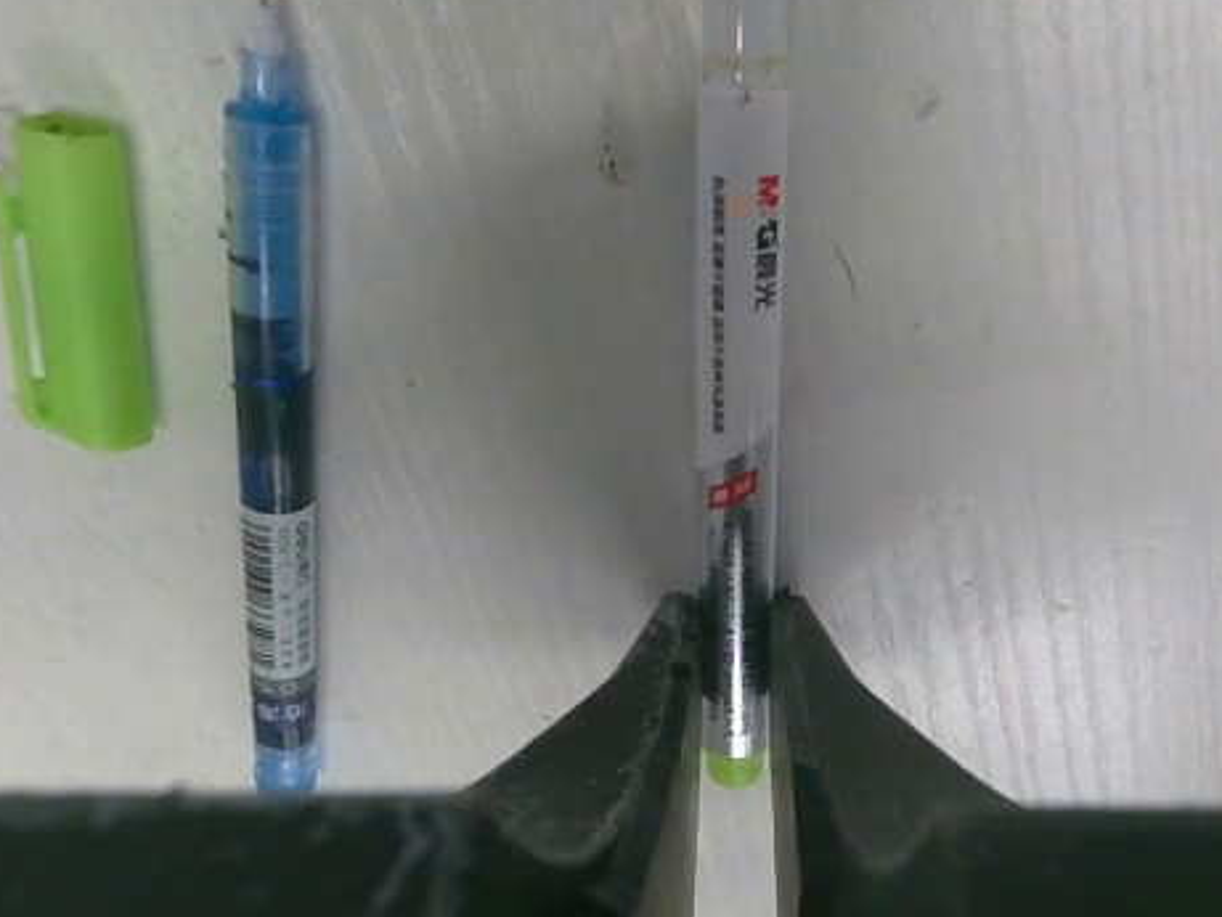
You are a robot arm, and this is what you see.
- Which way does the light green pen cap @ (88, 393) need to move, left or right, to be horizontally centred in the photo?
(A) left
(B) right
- B
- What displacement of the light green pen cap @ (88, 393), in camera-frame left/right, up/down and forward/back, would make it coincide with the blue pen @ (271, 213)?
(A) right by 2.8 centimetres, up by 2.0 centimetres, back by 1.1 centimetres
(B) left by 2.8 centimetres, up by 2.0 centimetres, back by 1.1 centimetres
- A
